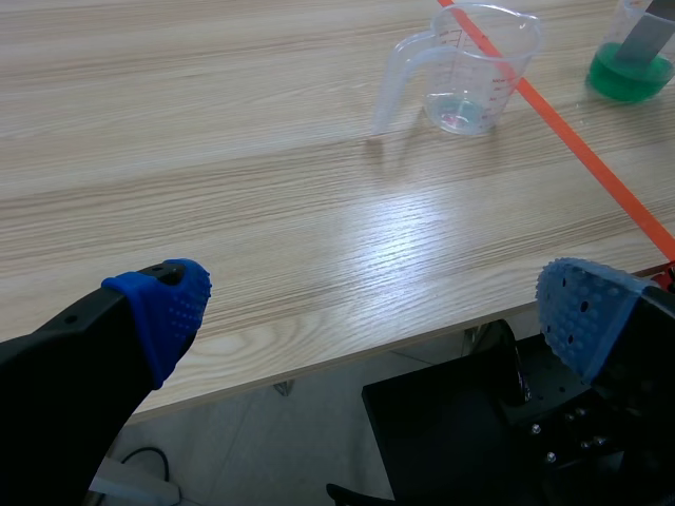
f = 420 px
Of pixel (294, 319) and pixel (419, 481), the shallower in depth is pixel (294, 319).
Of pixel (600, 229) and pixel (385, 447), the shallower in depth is pixel (600, 229).
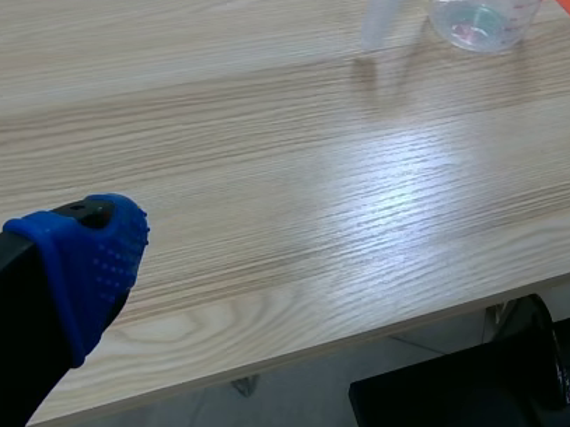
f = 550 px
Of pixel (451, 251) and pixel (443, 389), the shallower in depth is pixel (451, 251).
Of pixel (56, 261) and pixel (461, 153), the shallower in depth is pixel (56, 261).
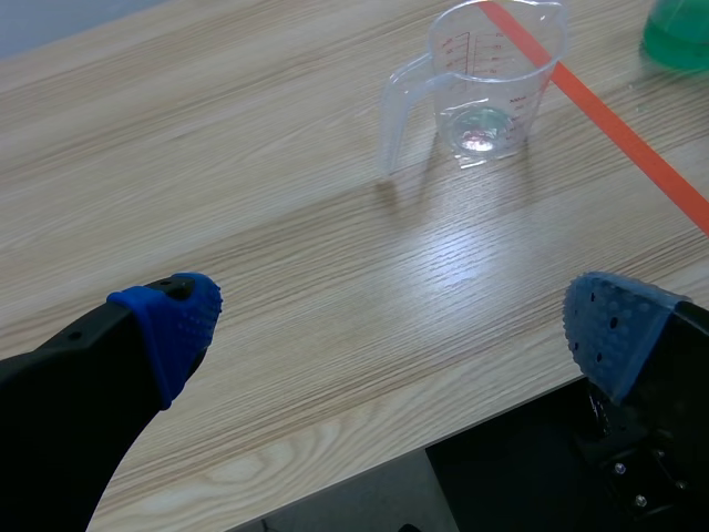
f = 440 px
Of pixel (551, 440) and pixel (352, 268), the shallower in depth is pixel (352, 268).
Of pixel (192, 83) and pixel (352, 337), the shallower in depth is pixel (352, 337).
